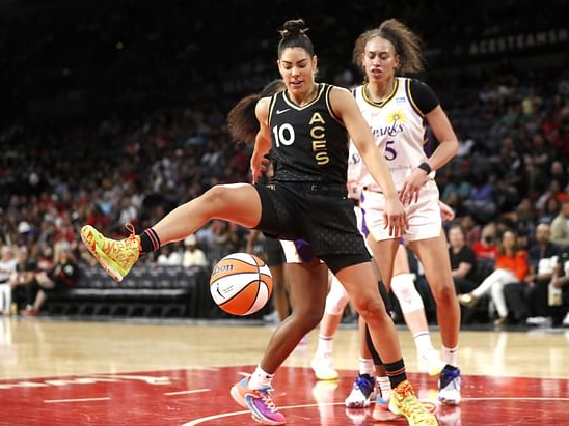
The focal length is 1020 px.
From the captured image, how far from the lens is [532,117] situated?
62.3 ft

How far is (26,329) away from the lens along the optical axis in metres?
15.0

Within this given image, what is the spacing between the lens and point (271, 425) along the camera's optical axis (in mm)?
5008

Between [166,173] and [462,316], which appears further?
[166,173]

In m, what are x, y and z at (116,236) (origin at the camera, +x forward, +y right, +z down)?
(21.69, -3.56, 0.51)

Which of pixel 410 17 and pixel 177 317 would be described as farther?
pixel 410 17

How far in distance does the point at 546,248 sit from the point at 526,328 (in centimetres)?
117

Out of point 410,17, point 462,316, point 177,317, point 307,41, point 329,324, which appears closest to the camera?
point 307,41

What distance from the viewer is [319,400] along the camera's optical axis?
19.6 feet

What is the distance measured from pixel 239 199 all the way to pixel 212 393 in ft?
6.55

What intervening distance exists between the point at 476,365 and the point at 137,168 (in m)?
18.8

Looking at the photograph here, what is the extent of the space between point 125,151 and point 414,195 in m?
22.8

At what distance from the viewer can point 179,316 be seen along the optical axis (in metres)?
17.9

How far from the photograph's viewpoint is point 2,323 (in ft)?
54.9

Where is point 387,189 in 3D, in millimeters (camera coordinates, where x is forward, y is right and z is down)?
(4796, 486, -112)

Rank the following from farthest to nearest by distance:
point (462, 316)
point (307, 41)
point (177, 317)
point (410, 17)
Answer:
point (410, 17)
point (177, 317)
point (462, 316)
point (307, 41)

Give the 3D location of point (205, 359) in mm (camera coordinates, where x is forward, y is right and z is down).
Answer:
(9296, -722, 1332)

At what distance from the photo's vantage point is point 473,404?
5.67 metres

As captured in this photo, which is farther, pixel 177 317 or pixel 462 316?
pixel 177 317

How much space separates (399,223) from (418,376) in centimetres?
275

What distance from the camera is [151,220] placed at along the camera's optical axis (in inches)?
849

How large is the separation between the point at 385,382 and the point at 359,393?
0.20 m

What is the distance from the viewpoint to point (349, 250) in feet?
16.1
